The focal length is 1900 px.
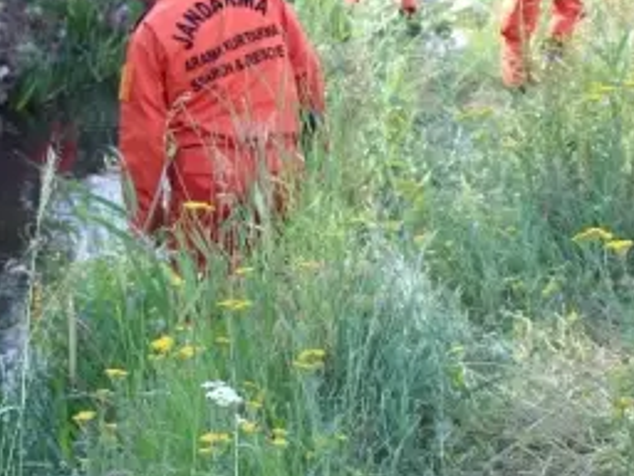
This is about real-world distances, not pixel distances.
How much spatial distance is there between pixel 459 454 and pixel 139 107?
203cm

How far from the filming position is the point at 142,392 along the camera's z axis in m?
4.69

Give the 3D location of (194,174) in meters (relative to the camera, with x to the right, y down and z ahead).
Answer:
(-0.43, -0.22, 6.67)

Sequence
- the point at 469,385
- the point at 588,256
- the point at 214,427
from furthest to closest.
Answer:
the point at 588,256
the point at 469,385
the point at 214,427

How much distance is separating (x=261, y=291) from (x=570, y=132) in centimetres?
211

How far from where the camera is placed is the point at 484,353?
5.62m

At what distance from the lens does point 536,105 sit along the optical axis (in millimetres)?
7377

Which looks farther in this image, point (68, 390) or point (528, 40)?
point (528, 40)

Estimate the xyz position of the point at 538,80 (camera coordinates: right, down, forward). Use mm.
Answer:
(965, -685, 8254)

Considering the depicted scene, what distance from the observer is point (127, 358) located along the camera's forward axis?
221 inches

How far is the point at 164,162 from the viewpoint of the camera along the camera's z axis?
6.48 metres

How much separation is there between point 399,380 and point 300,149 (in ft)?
5.64

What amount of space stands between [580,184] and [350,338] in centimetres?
192

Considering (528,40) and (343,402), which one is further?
(528,40)

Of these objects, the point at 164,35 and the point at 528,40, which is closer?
the point at 164,35

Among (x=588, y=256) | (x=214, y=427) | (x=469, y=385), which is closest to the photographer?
(x=214, y=427)

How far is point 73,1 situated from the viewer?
1491cm

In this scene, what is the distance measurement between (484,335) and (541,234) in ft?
2.56

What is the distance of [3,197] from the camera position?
1221 cm

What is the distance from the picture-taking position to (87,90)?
14.9 meters

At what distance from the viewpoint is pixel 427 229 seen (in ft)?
21.4

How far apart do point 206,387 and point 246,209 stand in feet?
5.46

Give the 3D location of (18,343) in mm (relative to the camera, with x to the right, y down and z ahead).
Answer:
(-1201, 424, 7621)
